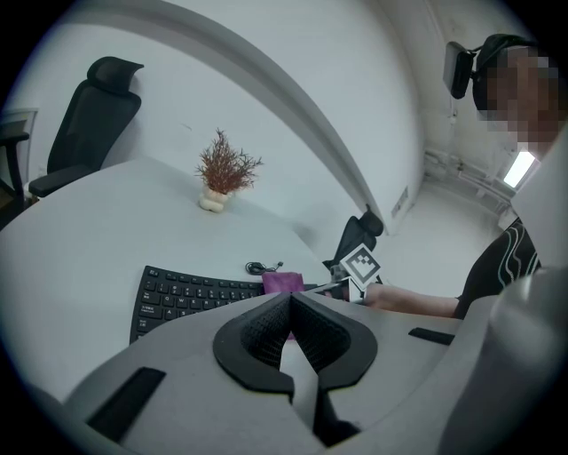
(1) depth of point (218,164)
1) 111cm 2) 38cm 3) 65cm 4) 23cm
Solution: 2) 38cm
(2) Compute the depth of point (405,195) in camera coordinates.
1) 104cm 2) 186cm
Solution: 2) 186cm
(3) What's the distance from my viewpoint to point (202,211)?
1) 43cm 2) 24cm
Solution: 1) 43cm
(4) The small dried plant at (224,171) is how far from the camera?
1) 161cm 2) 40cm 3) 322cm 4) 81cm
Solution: 2) 40cm
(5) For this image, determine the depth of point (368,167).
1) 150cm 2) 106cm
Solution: 2) 106cm
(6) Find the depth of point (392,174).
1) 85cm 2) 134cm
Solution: 2) 134cm
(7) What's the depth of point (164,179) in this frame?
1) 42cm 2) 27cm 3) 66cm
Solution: 1) 42cm
